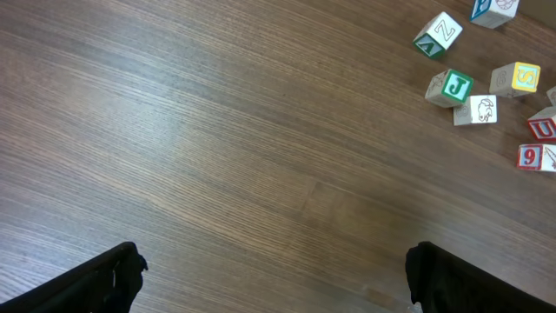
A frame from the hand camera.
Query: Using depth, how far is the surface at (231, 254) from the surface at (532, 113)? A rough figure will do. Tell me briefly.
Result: Approximately 16 in.
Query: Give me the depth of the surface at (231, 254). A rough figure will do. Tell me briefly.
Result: Depth: 13 in.
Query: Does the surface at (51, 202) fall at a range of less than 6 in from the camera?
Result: no
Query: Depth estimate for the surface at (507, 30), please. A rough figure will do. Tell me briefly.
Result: Depth: 14 in.
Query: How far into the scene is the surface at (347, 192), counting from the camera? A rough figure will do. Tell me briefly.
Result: I'd estimate 13 in.
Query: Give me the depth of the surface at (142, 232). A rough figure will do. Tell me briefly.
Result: Roughly 12 in from the viewpoint.
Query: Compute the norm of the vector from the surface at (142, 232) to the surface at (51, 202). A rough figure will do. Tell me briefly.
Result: Roughly 4 in.
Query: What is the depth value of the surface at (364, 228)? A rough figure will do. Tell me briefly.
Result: Looks like 13 in.
